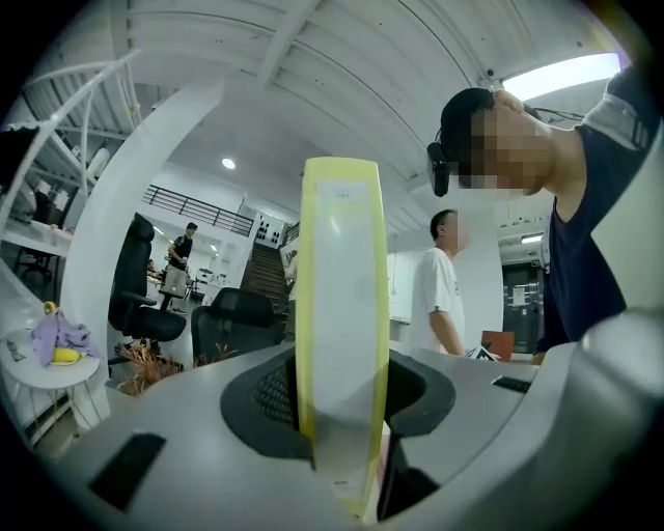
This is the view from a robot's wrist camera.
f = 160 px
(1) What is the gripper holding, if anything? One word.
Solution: Nothing
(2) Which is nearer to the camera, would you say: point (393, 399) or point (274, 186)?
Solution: point (393, 399)
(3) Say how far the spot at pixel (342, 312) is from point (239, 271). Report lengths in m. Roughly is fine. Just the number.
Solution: 2.80
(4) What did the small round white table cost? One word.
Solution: Unknown
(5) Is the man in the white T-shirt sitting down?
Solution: No, he is standing.
